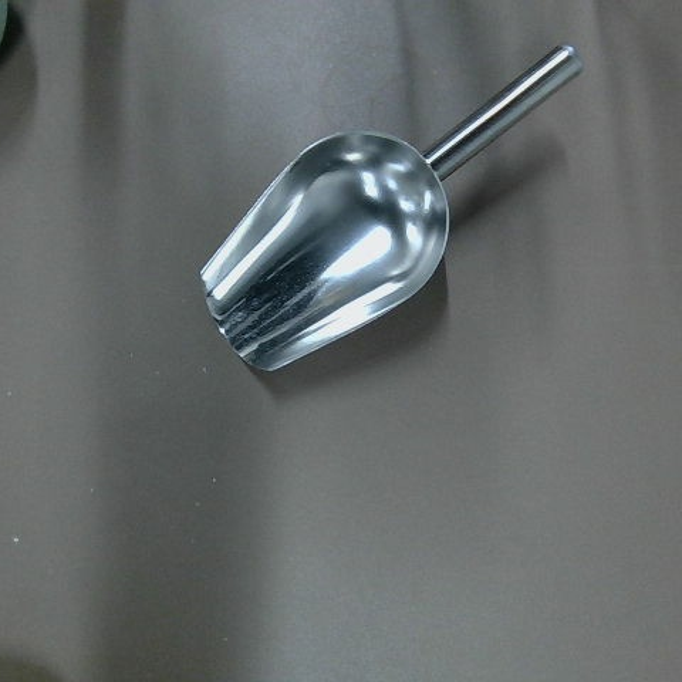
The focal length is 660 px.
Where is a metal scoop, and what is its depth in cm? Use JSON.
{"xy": [343, 240], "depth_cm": 35.5}
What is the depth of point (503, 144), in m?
0.39
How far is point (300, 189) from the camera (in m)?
0.35
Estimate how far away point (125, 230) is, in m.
0.39
